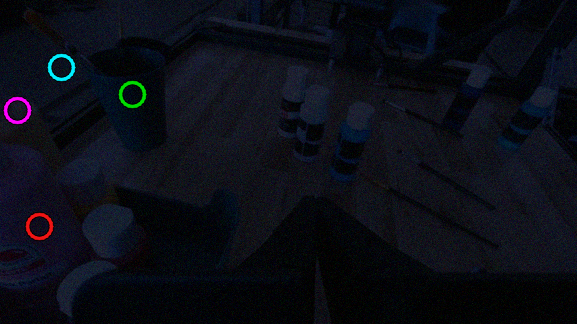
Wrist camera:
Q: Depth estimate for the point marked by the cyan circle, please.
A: about 2.212 meters
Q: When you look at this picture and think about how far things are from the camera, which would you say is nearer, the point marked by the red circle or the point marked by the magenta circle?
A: the point marked by the red circle
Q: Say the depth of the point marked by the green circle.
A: about 0.308 meters
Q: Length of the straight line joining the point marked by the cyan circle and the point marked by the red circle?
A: about 2.733 meters
